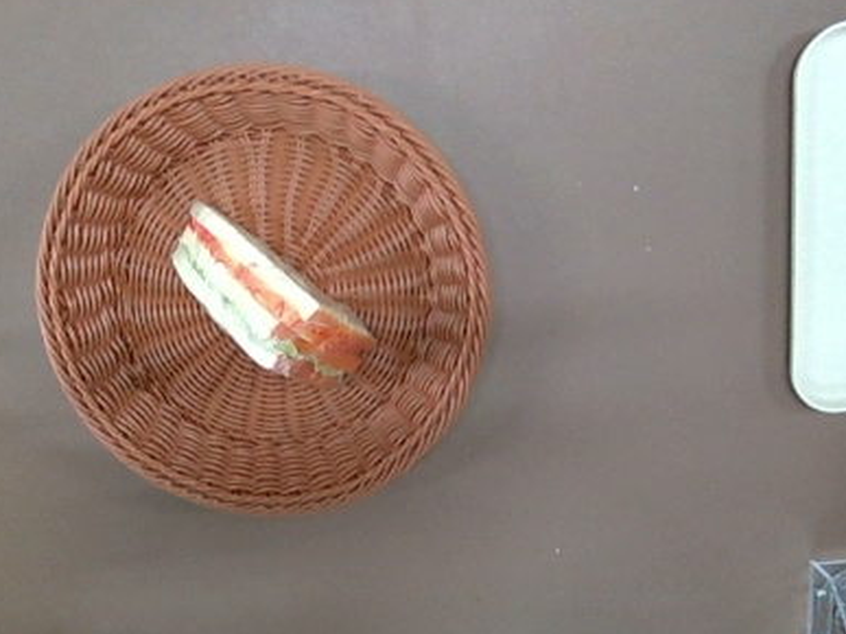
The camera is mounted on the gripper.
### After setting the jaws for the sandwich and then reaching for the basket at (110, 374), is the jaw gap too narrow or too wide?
Too narrow.

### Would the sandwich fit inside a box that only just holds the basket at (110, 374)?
Yes.

